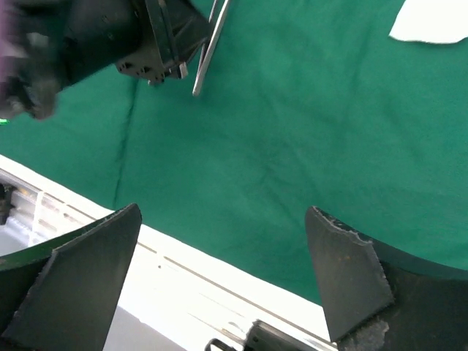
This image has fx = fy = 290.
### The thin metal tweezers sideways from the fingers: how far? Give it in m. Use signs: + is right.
-0.020

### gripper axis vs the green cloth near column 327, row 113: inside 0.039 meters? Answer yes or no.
No.

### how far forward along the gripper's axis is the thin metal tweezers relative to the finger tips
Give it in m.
0.197

